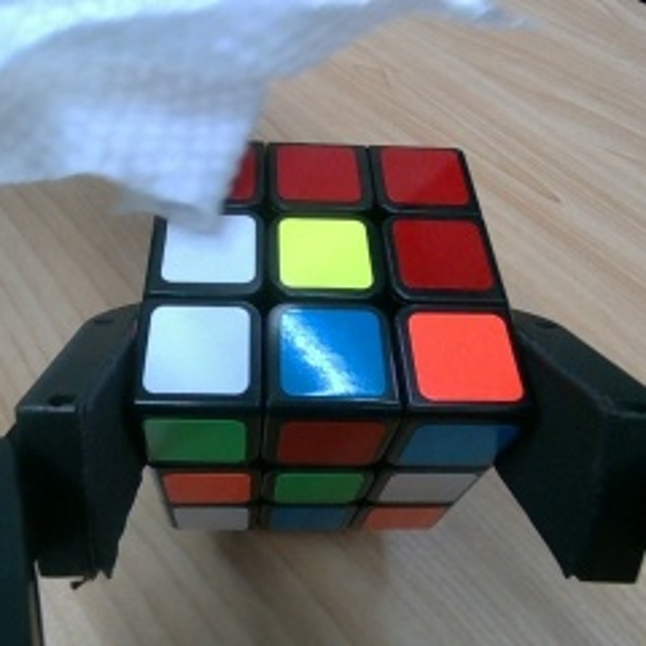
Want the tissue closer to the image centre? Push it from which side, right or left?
left
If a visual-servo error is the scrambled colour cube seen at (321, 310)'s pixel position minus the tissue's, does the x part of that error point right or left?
right
